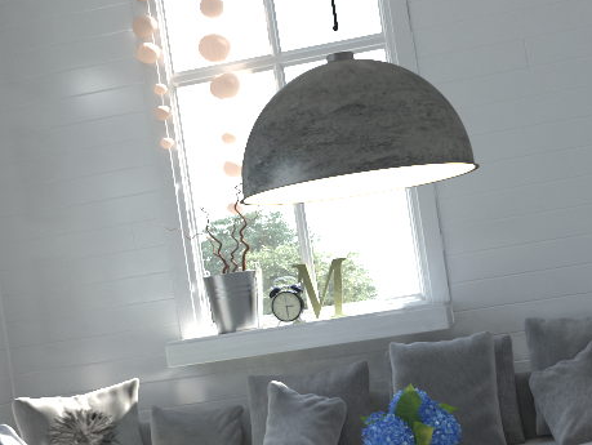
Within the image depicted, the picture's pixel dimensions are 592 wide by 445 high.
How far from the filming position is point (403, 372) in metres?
5.37

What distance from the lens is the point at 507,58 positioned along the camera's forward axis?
5.92 meters

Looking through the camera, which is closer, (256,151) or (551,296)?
(256,151)

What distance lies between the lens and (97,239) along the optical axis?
638 centimetres

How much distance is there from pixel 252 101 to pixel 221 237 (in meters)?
0.76

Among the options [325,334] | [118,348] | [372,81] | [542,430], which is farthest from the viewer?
[118,348]

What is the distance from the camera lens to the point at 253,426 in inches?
223

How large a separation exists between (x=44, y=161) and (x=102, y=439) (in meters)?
1.67

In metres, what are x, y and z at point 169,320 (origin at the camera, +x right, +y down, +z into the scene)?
(-0.69, 0.54, 6.27)

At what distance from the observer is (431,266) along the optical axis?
234 inches

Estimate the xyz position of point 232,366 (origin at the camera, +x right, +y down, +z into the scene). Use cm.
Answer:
(-34, 79, 618)

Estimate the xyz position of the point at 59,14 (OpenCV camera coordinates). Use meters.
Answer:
(-1.30, -1.14, 6.48)

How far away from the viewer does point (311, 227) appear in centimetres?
619

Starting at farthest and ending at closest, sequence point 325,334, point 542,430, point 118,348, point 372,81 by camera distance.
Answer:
point 118,348 > point 325,334 > point 542,430 > point 372,81

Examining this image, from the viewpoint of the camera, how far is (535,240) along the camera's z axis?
19.2 ft

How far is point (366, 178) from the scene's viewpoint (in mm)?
3148

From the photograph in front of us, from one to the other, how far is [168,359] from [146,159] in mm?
1132

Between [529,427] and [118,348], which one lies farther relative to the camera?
[118,348]

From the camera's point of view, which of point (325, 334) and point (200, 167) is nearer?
point (325, 334)

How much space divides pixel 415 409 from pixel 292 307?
314cm

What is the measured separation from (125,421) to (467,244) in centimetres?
199

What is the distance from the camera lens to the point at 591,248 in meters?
5.79

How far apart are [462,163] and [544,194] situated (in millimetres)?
3289
